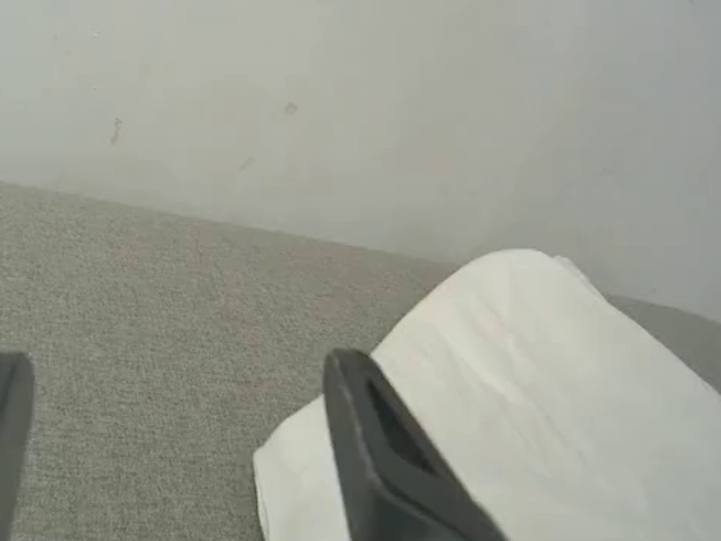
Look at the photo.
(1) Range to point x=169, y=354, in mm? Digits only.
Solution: 298
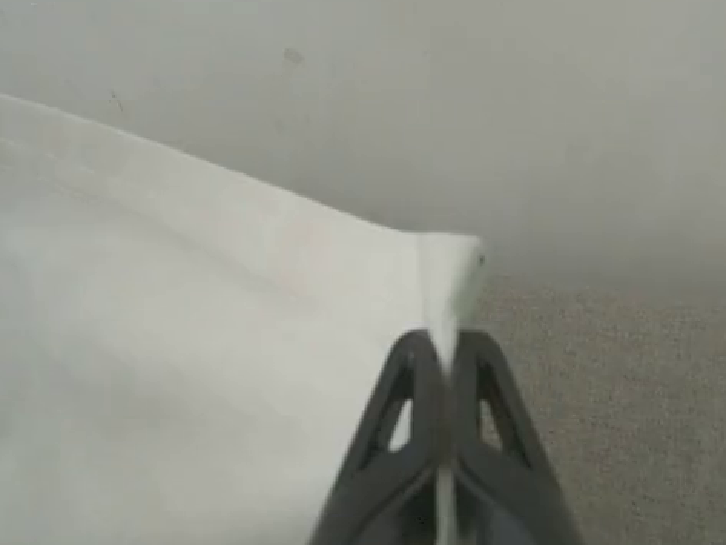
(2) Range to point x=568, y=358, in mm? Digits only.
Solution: 318
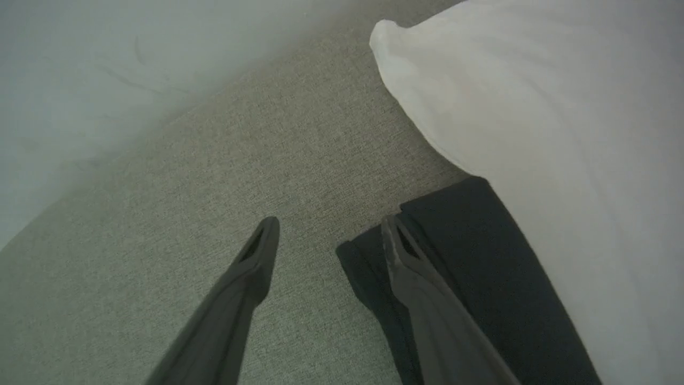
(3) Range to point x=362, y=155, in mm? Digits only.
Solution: 168
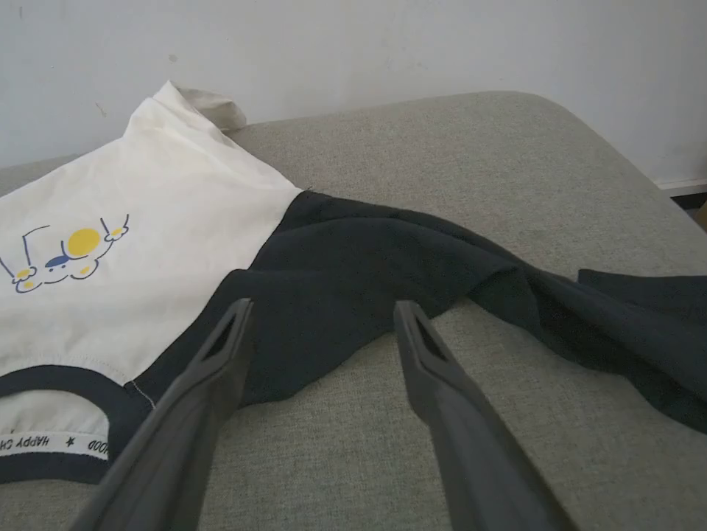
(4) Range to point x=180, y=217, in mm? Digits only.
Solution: 264
